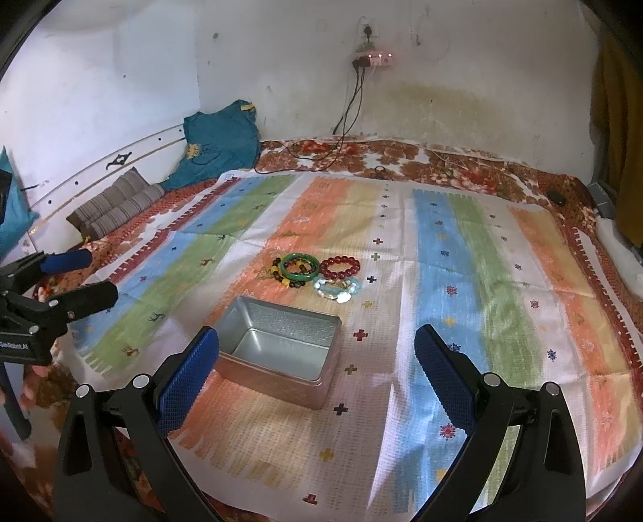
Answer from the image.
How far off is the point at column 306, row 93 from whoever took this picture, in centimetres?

94.5 cm

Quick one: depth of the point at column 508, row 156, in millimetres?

786 mm

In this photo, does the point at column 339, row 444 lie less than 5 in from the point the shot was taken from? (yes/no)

no

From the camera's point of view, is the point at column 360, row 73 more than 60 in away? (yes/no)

no

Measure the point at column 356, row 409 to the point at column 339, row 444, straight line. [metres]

0.046 m

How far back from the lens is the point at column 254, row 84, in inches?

38.5 in

